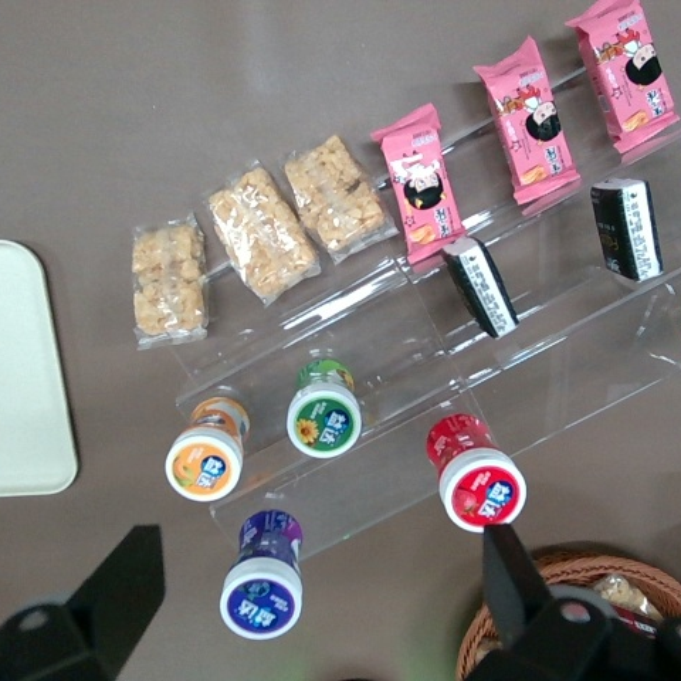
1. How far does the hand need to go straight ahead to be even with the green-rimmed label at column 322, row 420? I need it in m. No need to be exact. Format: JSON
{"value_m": 0.25}
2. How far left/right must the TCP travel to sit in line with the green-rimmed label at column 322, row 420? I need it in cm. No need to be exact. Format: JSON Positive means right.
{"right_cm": -2}
